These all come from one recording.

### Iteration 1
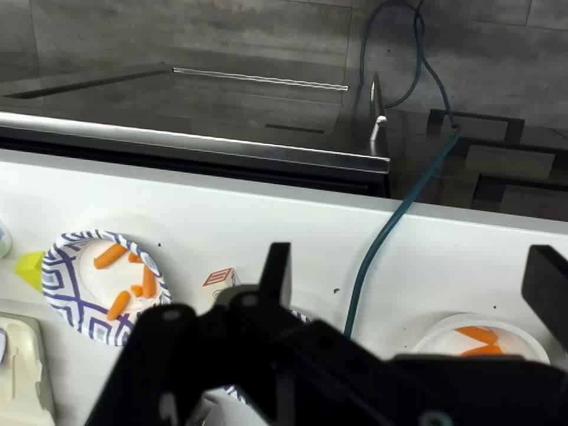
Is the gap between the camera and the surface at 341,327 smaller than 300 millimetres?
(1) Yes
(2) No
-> 2

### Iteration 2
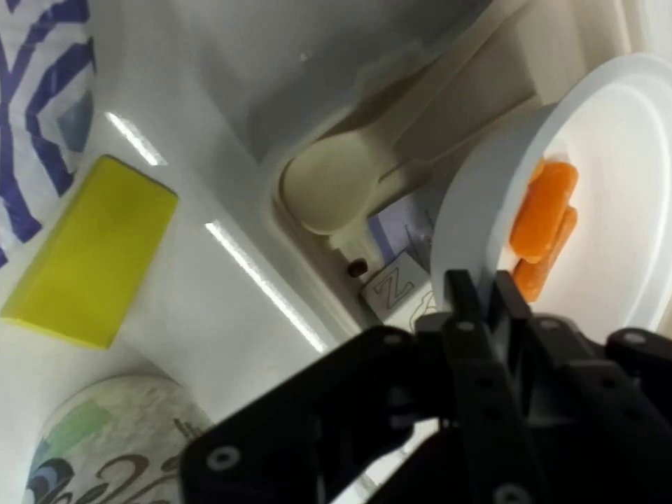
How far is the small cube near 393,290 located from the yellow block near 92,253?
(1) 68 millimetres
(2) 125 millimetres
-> 2
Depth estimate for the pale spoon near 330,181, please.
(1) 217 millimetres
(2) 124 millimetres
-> 1
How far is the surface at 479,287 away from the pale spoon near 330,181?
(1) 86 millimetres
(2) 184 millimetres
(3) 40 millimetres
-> 1
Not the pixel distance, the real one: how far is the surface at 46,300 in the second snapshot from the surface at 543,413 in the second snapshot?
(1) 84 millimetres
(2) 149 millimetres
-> 2
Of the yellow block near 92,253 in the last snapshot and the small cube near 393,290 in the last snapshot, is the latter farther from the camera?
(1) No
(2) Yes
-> 2
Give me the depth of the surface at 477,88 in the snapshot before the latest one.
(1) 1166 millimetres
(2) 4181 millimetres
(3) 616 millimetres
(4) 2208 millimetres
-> 1
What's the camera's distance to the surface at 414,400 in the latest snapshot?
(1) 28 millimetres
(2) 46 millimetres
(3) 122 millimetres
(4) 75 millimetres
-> 3
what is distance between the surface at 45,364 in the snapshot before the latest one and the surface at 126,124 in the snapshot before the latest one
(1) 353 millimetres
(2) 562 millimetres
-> 1
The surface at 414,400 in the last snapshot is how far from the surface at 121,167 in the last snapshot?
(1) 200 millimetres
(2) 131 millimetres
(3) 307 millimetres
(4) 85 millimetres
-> 2
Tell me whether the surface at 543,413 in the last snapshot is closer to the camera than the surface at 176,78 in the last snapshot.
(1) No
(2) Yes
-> 2
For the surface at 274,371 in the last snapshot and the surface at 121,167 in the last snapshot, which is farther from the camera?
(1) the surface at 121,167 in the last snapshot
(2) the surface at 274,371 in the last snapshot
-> 2
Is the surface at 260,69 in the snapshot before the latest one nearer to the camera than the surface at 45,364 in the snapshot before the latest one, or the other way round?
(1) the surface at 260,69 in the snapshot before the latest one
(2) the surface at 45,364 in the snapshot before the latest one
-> 2
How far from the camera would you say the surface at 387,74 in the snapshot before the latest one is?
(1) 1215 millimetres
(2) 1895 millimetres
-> 1
